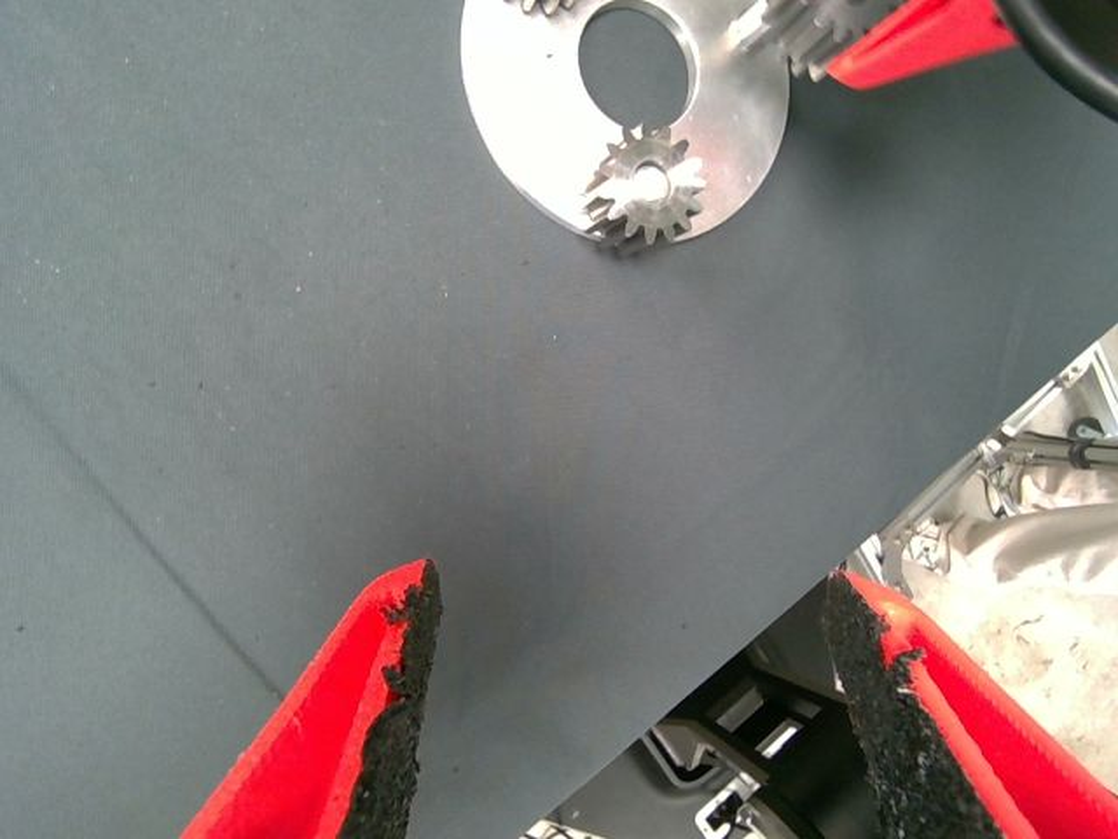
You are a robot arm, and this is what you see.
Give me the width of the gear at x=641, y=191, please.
About 4.3 cm.
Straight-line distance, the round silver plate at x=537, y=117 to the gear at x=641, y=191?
About 4.8 cm.
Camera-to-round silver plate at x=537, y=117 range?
About 25.1 cm.
